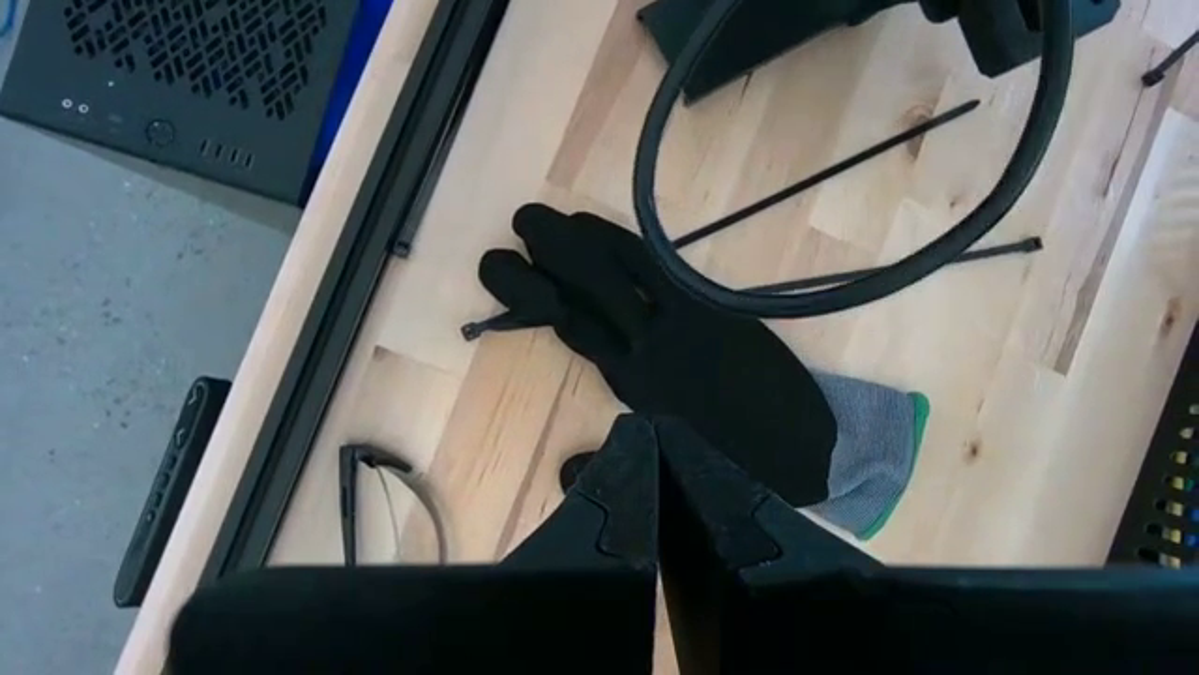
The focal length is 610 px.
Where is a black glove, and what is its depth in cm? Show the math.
Pixel: (697, 366)
Edge pixels: (528, 253), (831, 450)
Apparent span = sqrt((831 - 528)^2 + (450 - 253)^2) = 361 px
True span ≈ 18.2 cm
Depth = focal length * true span / apparent span = 610 * 18.2 / 361 = 30.8 cm
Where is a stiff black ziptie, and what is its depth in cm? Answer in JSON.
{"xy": [967, 105], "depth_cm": 32.8}
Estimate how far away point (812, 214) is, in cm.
31.8
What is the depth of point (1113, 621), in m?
0.036
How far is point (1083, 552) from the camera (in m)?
0.344
